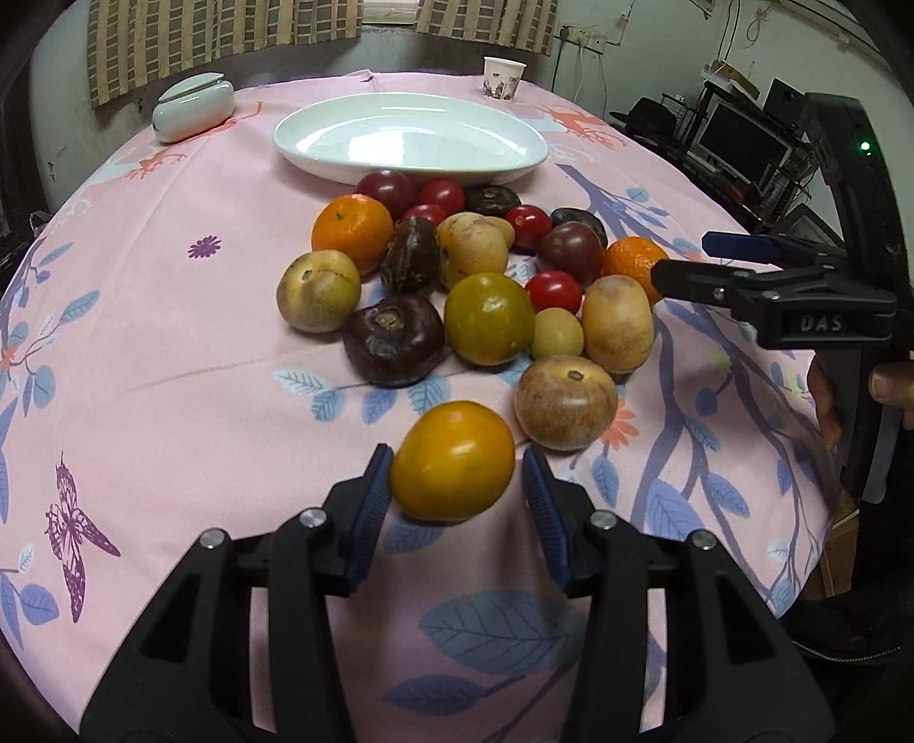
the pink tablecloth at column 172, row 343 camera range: 13.5 cm
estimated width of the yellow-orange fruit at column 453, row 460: 3.5 cm
